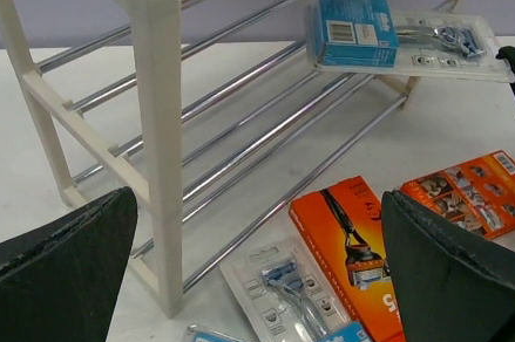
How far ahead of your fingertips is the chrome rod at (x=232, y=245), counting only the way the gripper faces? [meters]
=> Looking down the gripper's axis, the fingertips are behind the chrome rod at (x=232, y=245) by 0.151 m.
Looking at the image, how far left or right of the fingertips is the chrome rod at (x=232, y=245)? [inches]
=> To line the gripper up with the chrome rod at (x=232, y=245), it needs to move 1.7 in to the left.
